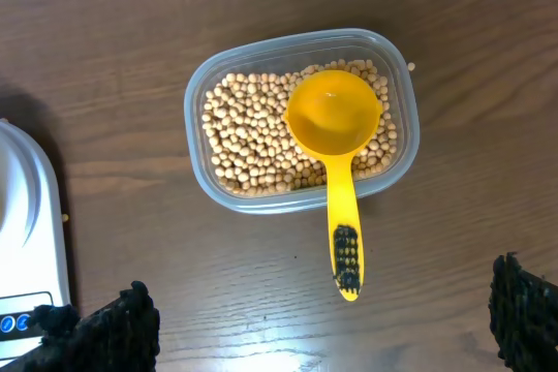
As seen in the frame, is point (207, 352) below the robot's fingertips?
Yep.
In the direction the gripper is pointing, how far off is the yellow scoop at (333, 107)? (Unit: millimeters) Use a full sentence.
The remaining forward travel before the fingers are even with the yellow scoop at (333, 107) is 178 millimeters.
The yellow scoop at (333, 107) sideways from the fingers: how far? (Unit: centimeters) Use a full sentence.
The left/right gap between the gripper fingers and the yellow scoop at (333, 107) measures 1.6 centimeters right.
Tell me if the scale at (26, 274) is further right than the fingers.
Nope
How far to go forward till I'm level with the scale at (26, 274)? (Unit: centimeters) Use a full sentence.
Moving straight along its axis, the tool tip reaches the level of the scale at (26, 274) after 15.3 centimeters.
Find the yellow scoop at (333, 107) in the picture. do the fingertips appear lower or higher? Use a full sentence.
In the picture, the fingertips appear lower than the yellow scoop at (333, 107).
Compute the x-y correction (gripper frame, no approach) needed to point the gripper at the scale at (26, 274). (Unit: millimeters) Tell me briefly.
Move 245 millimeters left and 117 millimeters down.
